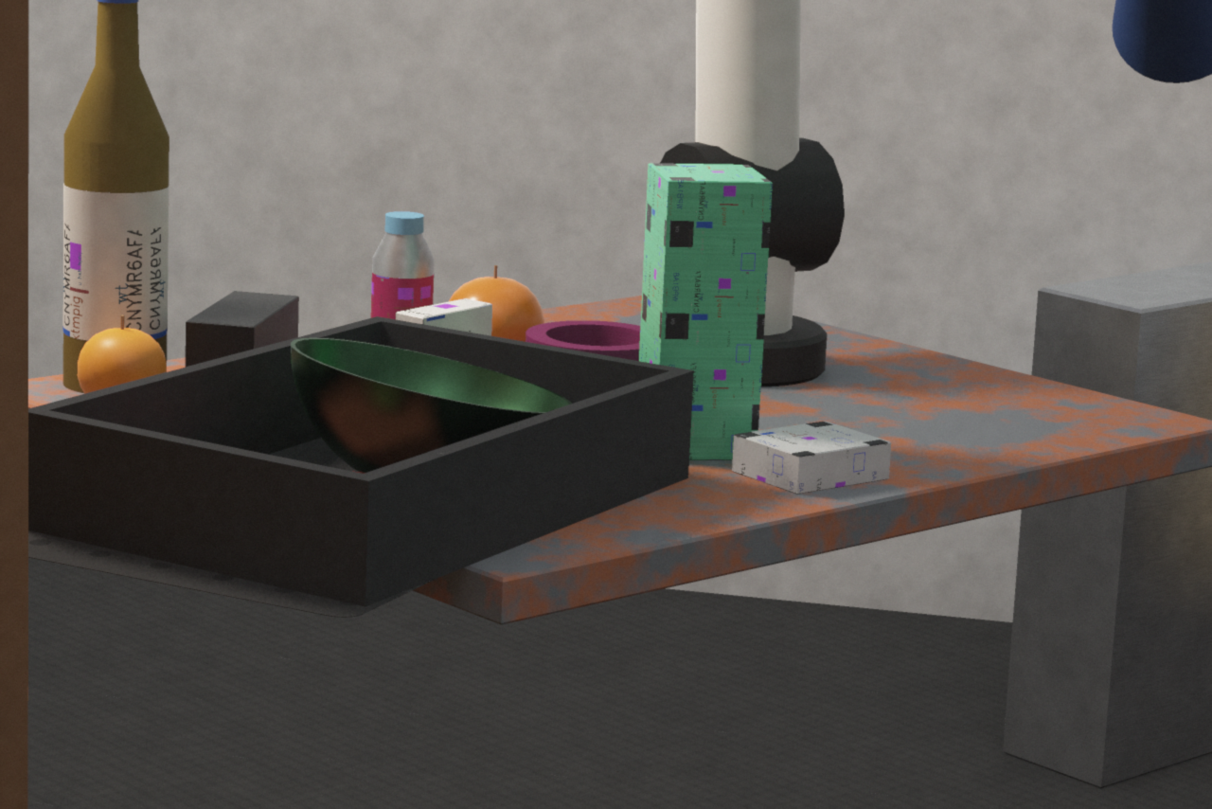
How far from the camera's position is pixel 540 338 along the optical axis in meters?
2.315

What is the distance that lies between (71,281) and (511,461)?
50.4 cm

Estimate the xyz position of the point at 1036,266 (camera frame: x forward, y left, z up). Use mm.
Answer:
(4406, -607, 194)

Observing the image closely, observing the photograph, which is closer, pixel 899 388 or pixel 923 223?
pixel 899 388

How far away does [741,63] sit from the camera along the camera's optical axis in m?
2.382

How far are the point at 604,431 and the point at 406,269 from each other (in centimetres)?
44.9

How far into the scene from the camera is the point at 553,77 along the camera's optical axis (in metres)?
4.481

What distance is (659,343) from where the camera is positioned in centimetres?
215.1

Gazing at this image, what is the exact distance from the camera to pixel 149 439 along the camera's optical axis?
186.6 cm

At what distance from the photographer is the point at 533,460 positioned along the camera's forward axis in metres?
1.943

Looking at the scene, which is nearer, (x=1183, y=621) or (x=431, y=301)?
(x=431, y=301)

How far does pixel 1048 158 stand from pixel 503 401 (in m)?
2.380

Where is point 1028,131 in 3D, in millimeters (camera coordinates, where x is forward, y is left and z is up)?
(4367, -591, 382)

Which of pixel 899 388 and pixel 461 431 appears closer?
pixel 461 431

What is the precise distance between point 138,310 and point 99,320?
29 mm

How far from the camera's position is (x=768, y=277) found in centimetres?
241.4

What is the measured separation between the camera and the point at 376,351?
83.47 inches
